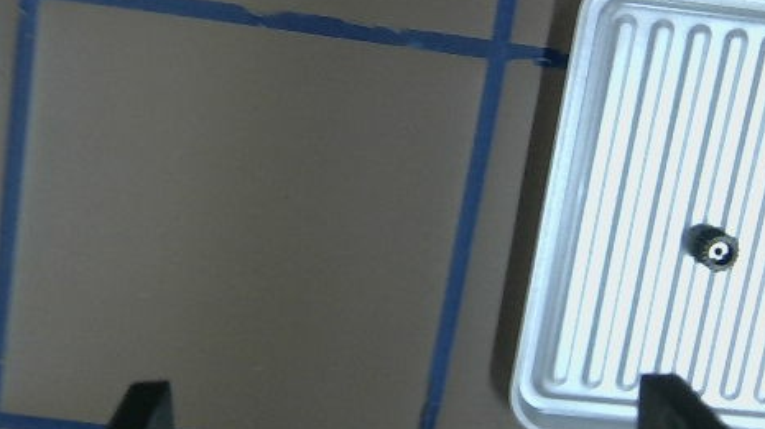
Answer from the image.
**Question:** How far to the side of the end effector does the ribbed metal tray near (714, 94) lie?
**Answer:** 0.177 m to the right

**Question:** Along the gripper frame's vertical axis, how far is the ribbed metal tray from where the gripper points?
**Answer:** 0.045 m up

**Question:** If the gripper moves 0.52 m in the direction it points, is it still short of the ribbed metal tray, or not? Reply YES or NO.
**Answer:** NO

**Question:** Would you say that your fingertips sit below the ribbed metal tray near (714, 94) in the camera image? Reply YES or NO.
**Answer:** YES

